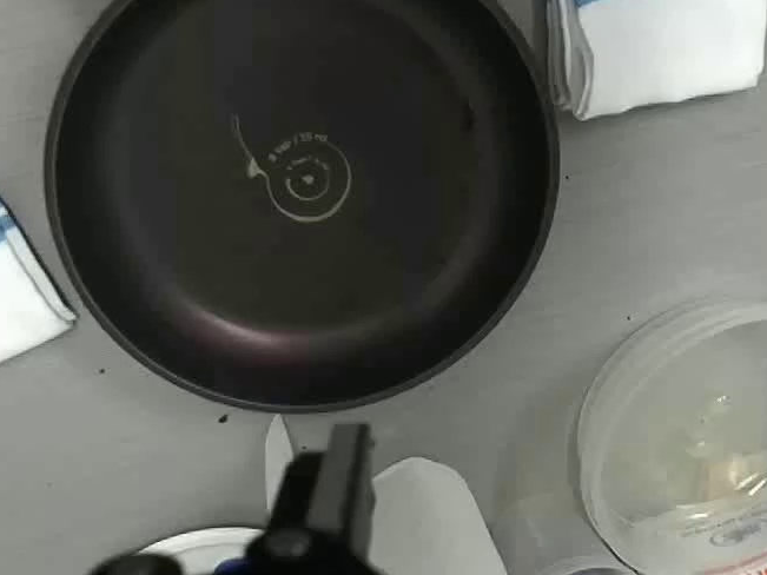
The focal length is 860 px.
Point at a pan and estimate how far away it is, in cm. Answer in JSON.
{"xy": [306, 150], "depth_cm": 55.4}
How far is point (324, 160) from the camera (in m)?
0.560
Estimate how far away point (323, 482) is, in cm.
13.4
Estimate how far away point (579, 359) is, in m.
0.691
